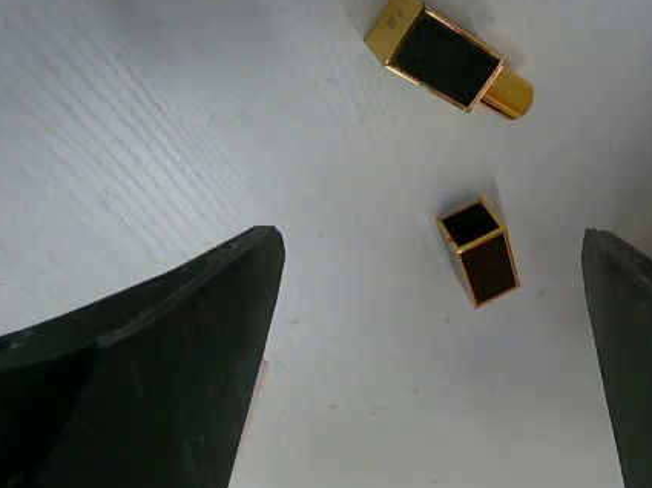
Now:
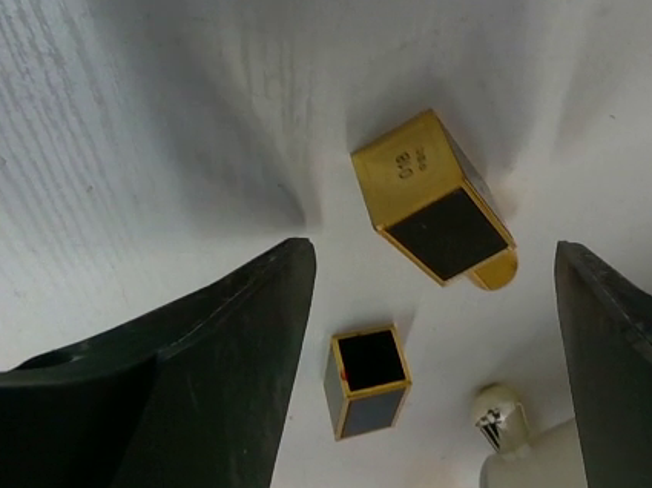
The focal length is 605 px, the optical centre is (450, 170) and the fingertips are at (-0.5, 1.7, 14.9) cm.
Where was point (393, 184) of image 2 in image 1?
[388, 36]
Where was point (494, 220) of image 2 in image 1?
[469, 36]
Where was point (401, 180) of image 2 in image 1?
[391, 31]
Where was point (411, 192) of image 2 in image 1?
[397, 33]
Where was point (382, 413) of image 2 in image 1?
[501, 272]
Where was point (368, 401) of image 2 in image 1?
[477, 255]
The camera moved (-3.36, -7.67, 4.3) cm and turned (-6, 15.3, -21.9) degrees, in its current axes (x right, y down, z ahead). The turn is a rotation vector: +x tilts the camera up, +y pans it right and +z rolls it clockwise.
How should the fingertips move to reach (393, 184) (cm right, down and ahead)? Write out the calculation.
Match in image 1: (388, 36)
Lens distortion: small
With the camera's turn undone = (388, 36) rotated by (6, -15.3, 21.9) degrees = (289, -87)
Shift in y = -87 - 184 = -271 px
Pixels from centre = -87 - 170 = -257 px
Depth = (focal length * move down - pixels from centre * move ahead) / shift = (605 * (-7.67) - (-257) * 4.3) / (-271) = (-4640.35 - (-1105.1)) / (-271) = -3535.25 / (-271) = 13.0 cm
Right of the camera = (x - centre x) * depth / focal length = (393 - 450) * 13.0 / 605 = -1.2 cm
Down from the camera = (y - centre y) * depth / focal length = (184 - 170) * 13.0 / 605 = 0.3 cm
Offset = (right, down, depth) - fingertips = (-1.2, 0.3, 13.0) - (-0.5, 1.7, 14.9) = (-0.7, -1.4, -1.9) cm
If I closed now, would that point be between the fingertips? no
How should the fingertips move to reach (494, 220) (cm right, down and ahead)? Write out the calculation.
Match in image 1: (469, 36)
Lens distortion: small
With the camera's turn undone = (469, 36) rotated by (6, -15.3, 21.9) degrees = (371, -48)
Shift in y = -48 - 220 = -268 px
Pixels from centre = -48 - 170 = -218 px
Depth = (focal length * move down - pixels from centre * move ahead) / shift = (605 * (-7.67) - (-218) * 4.3) / (-268) = (-4640.35 - (-937.4)) / (-268) = -3702.95 / (-268) = 13.8 cm
Right of the camera = (x - centre x) * depth / focal length = (494 - 450) * 13.8 / 605 = 1.0 cm
Down from the camera = (y - centre y) * depth / focal length = (220 - 170) * 13.8 / 605 = 1.1 cm
Offset = (right, down, depth) - fingertips = (1.0, 1.1, 13.8) - (-0.5, 1.7, 14.9) = (1.5, -0.6, -1.1) cm
If I closed now, would that point be between the fingertips? maybe
